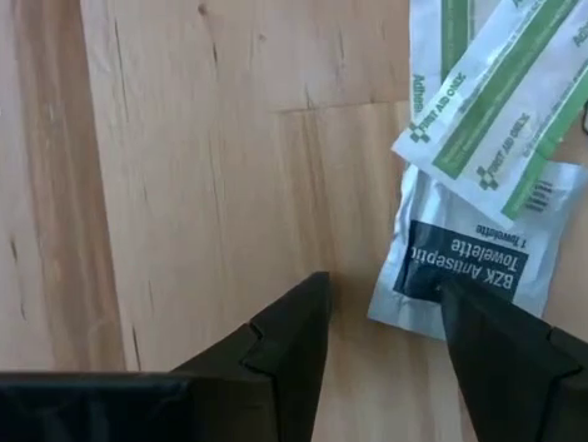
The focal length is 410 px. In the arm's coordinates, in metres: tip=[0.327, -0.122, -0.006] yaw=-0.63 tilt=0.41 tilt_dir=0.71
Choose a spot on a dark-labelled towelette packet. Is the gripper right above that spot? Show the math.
Dark-labelled towelette packet: at (474, 251)
Spot straight below the gripper: (387, 300)
Gap right in the image ~ 0.020 m
Gap up in the image ~ 0.013 m
Image right, in the arm's axes = (cos(yaw), sin(yaw)) = (cos(-0.63), sin(-0.63)) = (0.808, -0.589)
Image up, in the arm's axes = (-sin(yaw), cos(yaw)) = (0.589, 0.808)
Move = gap right * image right + gap up * image up = 0.020 * (0.808, -0.589) + 0.013 * (0.589, 0.808) = (0.024, -0.001) m
Target = tip + move = (0.327, -0.122) + (0.024, -0.001) = (0.351, -0.123) m
Distance to move = sqrt(0.024**2 + (-0.001)**2) = 0.024 m
Lined up (within 0.02 m)? 0.024 >= 0.02, so no
